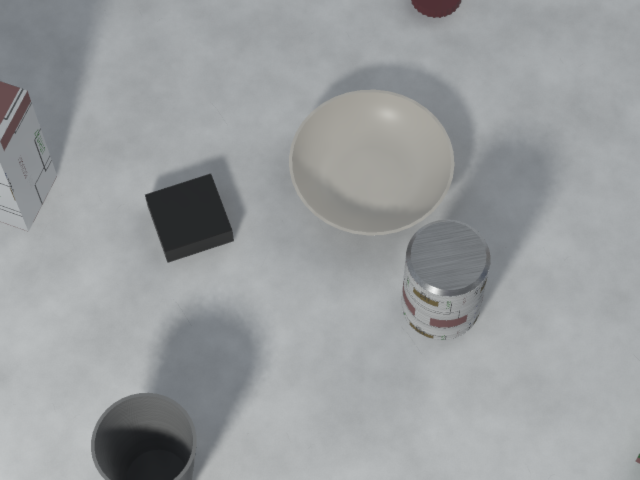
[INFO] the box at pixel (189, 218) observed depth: 1.46 m.
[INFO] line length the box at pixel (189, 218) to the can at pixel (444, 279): 0.27 m.
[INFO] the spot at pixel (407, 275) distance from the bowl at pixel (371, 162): 0.19 m.
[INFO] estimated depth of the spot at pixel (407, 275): 1.36 m.
